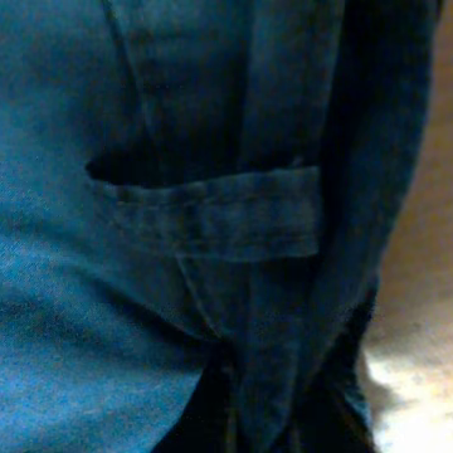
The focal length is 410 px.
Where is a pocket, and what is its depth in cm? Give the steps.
Location: (243, 218)
Endpoints: (109, 219), (321, 213)
Apparent size = √((321 − 109)² + (219 − 213)²) = 212 px
Actual size ≈ 4.5 cm
Depth = focal length × actual size ÷ apparent size = 410 × 4.5 ÷ 212 = 8.7 cm
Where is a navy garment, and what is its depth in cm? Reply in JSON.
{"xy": [140, 155], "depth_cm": 8.5}
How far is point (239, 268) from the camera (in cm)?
8.9
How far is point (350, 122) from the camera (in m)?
0.08
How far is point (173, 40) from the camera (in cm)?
7.6
